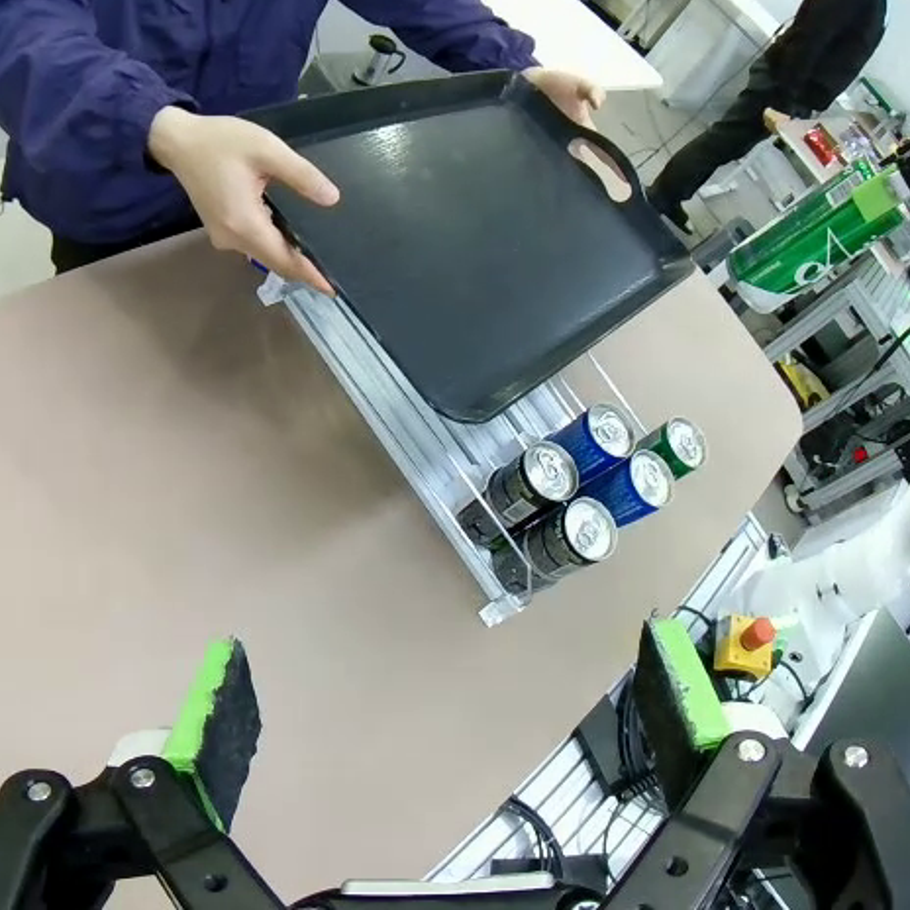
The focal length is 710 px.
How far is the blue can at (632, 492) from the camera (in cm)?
59.4
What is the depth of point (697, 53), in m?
3.08
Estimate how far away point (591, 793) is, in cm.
74.0
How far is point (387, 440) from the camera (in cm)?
64.1
